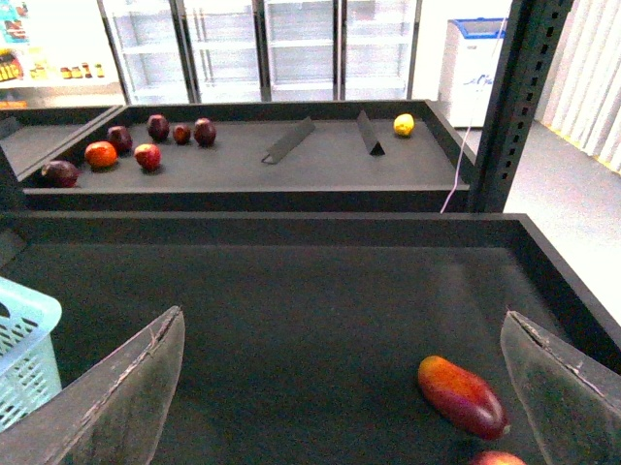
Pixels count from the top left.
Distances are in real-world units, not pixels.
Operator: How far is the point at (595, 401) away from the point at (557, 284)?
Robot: roughly 68.1cm
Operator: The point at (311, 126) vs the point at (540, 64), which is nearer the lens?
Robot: It's the point at (540, 64).
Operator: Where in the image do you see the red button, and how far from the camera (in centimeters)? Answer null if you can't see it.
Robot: null
